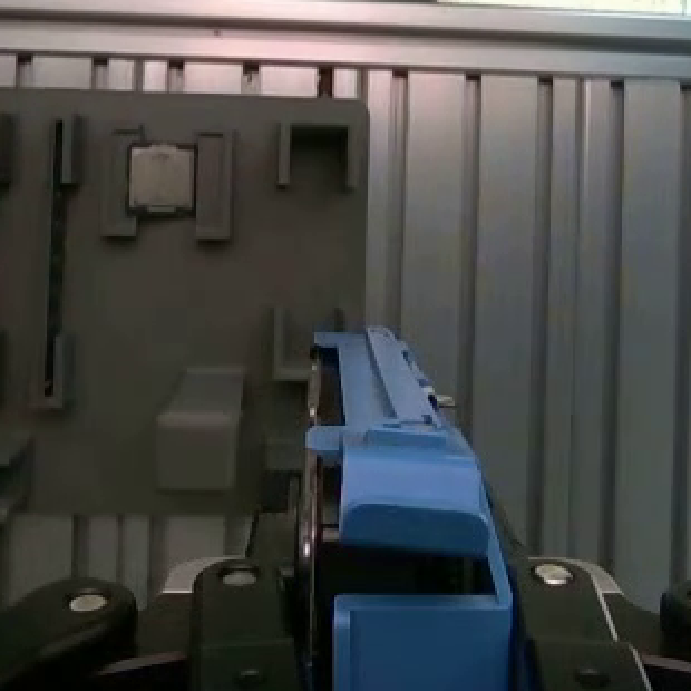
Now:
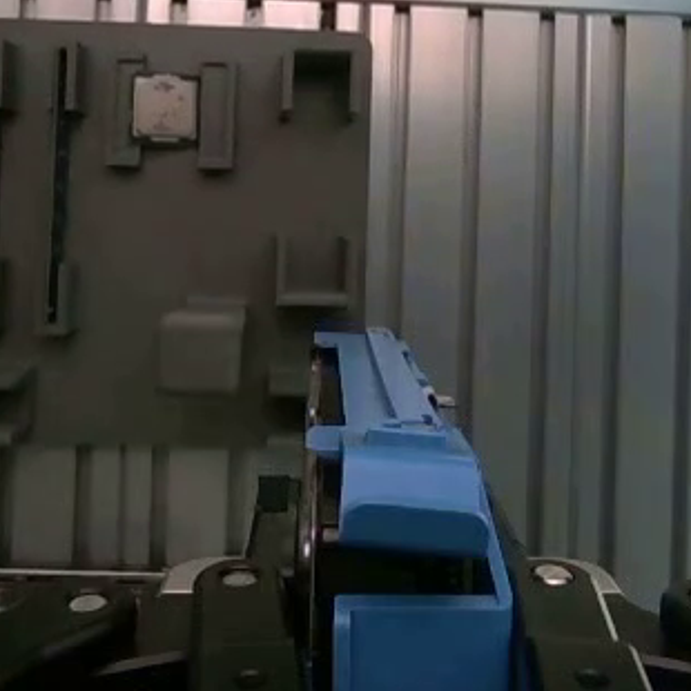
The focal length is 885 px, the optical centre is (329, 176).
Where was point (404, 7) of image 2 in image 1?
[402, 73]
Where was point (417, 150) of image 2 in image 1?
[415, 218]
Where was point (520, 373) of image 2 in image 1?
[518, 440]
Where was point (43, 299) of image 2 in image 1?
[40, 372]
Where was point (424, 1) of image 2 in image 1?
[422, 66]
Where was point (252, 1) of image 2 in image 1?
[249, 66]
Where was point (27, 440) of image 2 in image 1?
[25, 510]
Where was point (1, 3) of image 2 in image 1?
out of view
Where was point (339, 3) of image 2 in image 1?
[337, 69]
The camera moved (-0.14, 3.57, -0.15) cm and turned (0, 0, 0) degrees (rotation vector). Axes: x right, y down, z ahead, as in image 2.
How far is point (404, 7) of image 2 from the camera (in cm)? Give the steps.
In image 1: (402, 73)
Lens distortion: small
With the camera's turn undone = (402, 73) rotated by (0, 0, 0) degrees = (402, 73)
Disparity in y = 73 − 7 = 66 px
Pixels from centre = 73 − 176 = -103 px
Depth = (focal length × move down − pixels from centre × move ahead) ÷ disparity = (885 × 3.57 − (-103) × (-0.15)) ÷ 66 = (3159.45 − 15.45) ÷ 66 = 3144 ÷ 66 = 47.6 cm
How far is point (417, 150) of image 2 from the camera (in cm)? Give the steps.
In image 1: (415, 218)
Lens distortion: small
With the camera's turn undone = (415, 218) rotated by (0, 0, 0) degrees = (415, 218)
Disparity in y = 218 − 150 = 68 px
Pixels from centre = 218 − 176 = 42 px
Depth = (focal length × move down − pixels from centre × move ahead) ÷ disparity = (885 × 3.57 − 42 × (-0.15)) ÷ 68 = (3159.45 − (-6.3)) ÷ 68 = 3165.75 ÷ 68 = 46.6 cm
